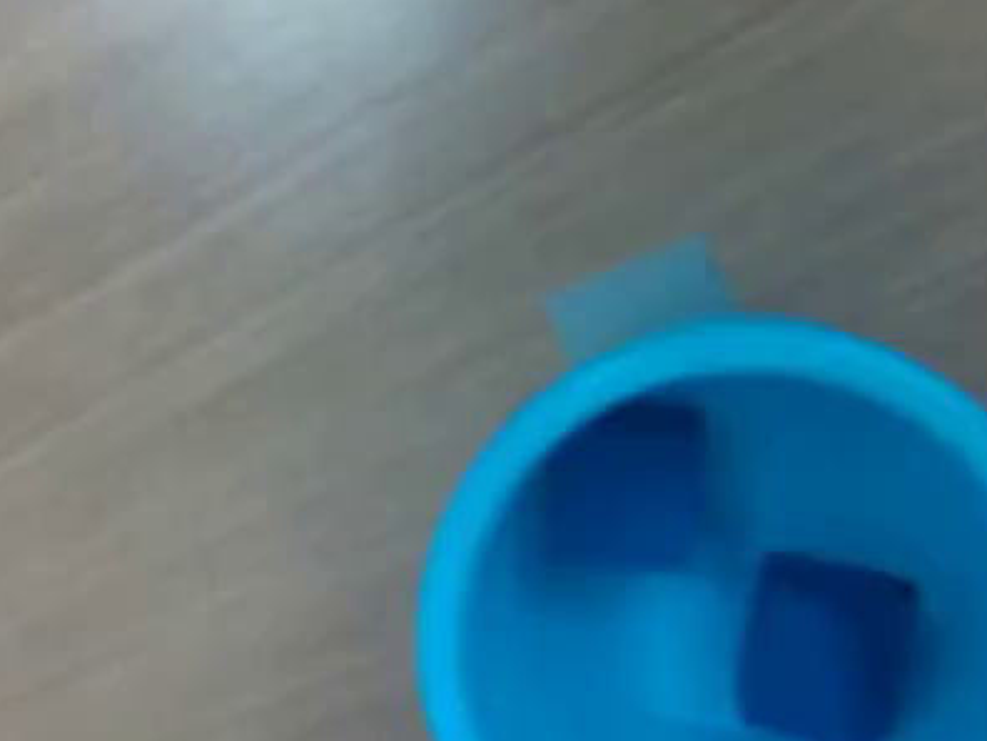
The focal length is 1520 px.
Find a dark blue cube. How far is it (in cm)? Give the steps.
Position in the image: (831, 627)
Edge pixels: (810, 739), (846, 566)
Apparent size = sqrt((846 - 810)**2 + (739 - 566)**2) = 177 px
Actual size ~ 3.3 cm
Depth = focal length * actual size / apparent size = 1520 * 3.3 / 177 = 28.3 cm
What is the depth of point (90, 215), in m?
0.296
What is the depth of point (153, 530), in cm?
30.9
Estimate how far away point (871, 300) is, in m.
0.287
